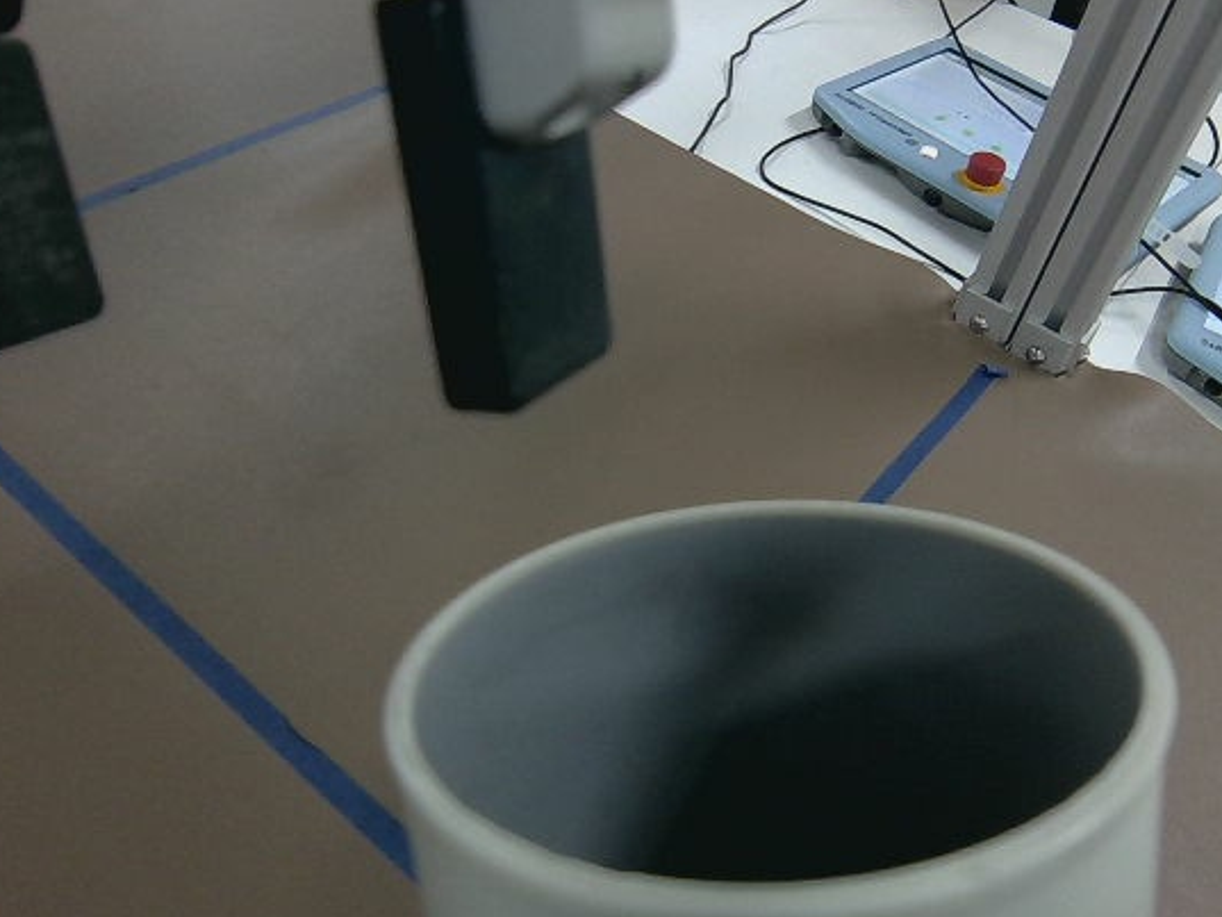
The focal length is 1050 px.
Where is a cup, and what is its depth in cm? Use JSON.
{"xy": [742, 731], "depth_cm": 15.9}
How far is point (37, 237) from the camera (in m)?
0.137
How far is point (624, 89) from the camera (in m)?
0.157
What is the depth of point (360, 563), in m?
0.401
